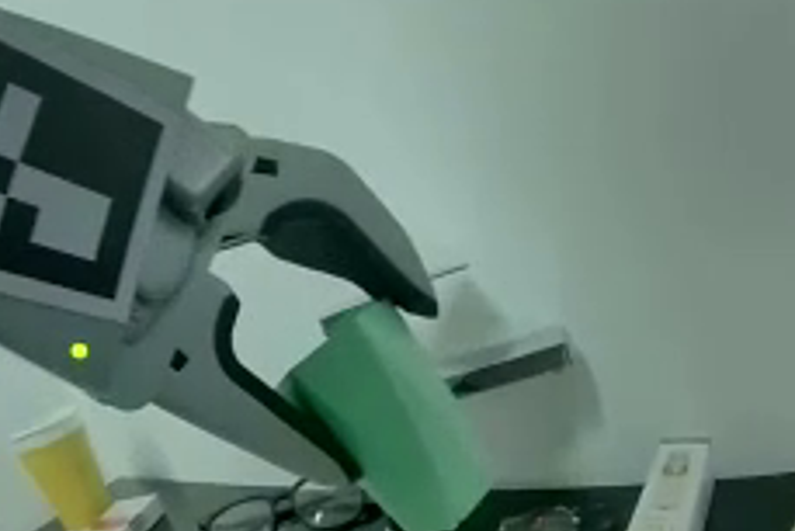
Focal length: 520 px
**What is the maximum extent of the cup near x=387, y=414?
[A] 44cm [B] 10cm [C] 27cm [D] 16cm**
B

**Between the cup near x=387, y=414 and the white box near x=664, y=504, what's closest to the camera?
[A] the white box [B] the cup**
B

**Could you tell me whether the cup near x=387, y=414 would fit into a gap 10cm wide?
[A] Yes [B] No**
A

